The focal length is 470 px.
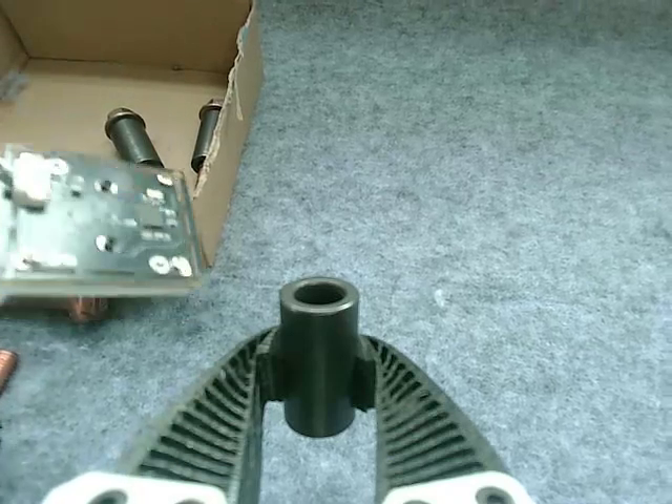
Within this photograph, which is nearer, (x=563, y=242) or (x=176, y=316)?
(x=176, y=316)

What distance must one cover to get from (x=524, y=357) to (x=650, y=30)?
0.29 meters

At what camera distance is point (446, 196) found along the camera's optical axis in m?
0.26

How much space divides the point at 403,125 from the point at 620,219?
0.424 ft

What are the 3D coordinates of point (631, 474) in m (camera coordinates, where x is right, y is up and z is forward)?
(0.109, -0.085, 0.182)

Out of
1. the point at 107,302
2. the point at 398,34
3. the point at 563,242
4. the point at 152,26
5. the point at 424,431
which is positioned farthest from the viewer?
the point at 398,34

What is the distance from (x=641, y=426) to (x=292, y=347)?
16.5 centimetres

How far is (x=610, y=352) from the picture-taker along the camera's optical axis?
210 mm

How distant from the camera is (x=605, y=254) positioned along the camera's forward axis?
238 millimetres

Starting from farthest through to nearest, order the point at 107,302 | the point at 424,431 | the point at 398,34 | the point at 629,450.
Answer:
the point at 398,34 > the point at 107,302 > the point at 629,450 > the point at 424,431

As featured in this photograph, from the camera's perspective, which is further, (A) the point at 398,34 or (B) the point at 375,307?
(A) the point at 398,34

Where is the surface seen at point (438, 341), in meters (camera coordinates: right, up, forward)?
(0.040, -0.040, 0.210)

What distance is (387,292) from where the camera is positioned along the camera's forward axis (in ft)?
0.73

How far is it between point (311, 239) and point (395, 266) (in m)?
0.04

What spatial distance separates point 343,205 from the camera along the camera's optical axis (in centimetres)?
25.0

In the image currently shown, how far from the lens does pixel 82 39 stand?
29.0 centimetres

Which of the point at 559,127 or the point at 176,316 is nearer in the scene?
the point at 176,316

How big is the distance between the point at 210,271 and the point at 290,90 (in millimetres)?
136

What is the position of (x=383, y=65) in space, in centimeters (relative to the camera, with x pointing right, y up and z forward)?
(2.3, 12.4, 31.5)

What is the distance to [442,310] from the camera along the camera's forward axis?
0.22m

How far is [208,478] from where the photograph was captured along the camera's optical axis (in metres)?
0.08

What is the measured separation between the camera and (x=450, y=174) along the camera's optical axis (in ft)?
0.87

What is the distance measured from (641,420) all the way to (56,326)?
251 mm
